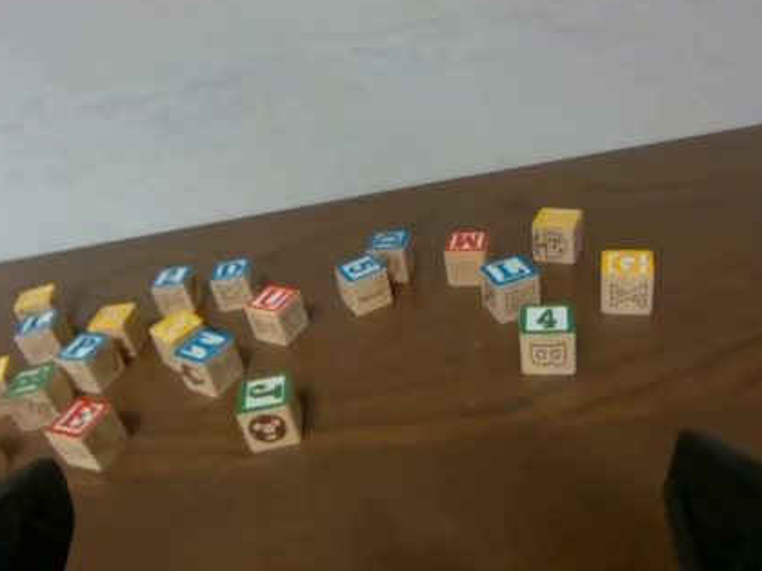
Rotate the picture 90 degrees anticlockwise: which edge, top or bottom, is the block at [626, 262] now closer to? top
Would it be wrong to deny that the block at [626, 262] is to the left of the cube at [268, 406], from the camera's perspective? no
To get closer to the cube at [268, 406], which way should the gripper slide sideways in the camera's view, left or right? left
